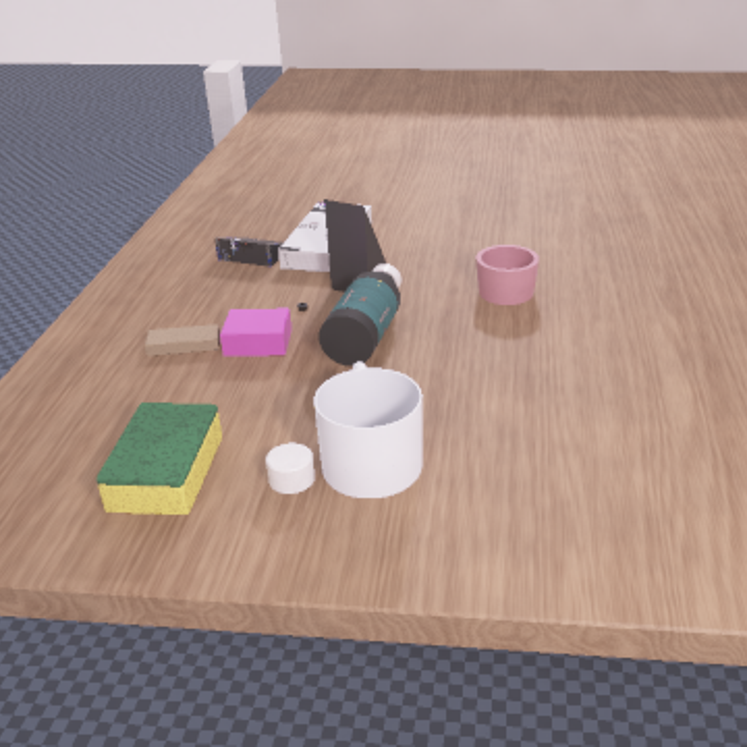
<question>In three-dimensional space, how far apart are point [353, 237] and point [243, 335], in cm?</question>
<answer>15.3</answer>
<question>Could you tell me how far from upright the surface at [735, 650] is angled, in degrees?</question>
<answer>0</answer>
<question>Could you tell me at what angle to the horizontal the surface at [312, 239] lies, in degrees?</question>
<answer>0</answer>
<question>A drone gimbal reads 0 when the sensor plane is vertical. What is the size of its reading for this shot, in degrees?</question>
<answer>32</answer>
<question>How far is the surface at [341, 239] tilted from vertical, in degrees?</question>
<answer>0</answer>
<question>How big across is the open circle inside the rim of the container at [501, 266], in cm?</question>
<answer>5.2</answer>
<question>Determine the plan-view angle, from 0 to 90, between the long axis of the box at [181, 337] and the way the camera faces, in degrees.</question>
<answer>86</answer>
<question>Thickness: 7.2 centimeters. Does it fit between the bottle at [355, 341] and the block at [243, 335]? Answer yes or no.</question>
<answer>No.</answer>
